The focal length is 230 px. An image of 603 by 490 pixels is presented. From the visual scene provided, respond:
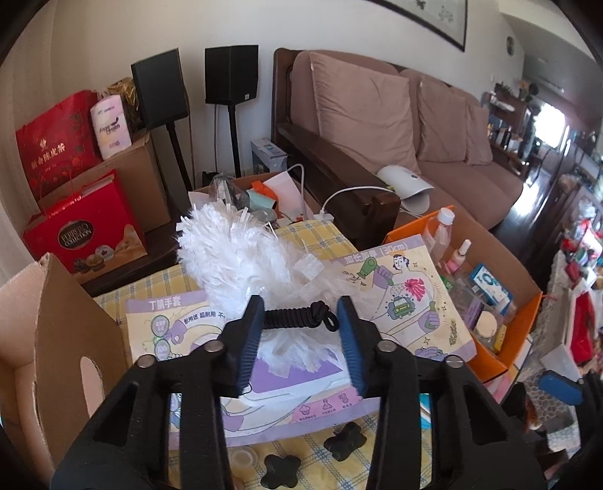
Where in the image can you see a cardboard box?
(68, 332)

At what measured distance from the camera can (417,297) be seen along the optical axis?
19.7cm

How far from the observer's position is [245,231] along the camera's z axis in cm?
16.0

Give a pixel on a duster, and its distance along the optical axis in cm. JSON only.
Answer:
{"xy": [234, 248], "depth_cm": 15.6}

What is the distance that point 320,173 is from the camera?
0.646 metres

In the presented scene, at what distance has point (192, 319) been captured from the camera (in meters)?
0.182

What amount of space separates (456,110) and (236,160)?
54.88 inches

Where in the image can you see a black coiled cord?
[297, 319]

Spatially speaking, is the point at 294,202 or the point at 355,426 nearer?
the point at 355,426

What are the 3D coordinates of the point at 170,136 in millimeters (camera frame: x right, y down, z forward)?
(-424, -350, 628)

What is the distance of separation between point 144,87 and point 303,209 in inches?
24.64

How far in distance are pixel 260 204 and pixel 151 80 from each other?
1.634 ft

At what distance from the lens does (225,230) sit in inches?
6.77

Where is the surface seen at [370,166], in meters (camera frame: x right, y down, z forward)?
(0.275, -0.292, 0.835)

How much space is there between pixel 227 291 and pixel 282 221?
53.6 centimetres

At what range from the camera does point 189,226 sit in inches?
7.58

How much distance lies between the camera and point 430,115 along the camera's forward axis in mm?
1006

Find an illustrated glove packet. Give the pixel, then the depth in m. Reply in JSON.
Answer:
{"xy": [396, 294], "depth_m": 0.197}

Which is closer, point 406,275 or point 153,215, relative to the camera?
point 406,275

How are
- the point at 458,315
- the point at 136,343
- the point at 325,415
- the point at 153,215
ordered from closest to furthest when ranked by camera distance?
the point at 325,415, the point at 136,343, the point at 458,315, the point at 153,215

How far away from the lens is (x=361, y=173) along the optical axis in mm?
572
